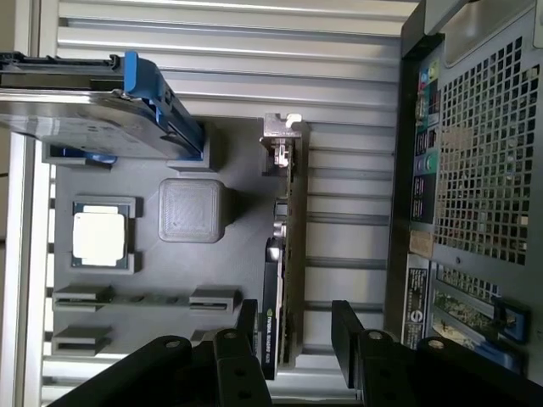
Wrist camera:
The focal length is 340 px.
Input: Work out how far the surface at (522, 281) is from the hard drive at (86, 119). Measure in millimeters.
Output: 223
Input: How far is the surface at (499, 74) from me, looking through this camera? Measure in millimeters.
Output: 175
Input: How much is the distance from the surface at (214, 123) to the surface at (499, 74)? Measure in millimeters.
Output: 204
Input: Let me check the distance from the surface at (501, 21) to the surface at (358, 244). Measure in millimeters.
Output: 184
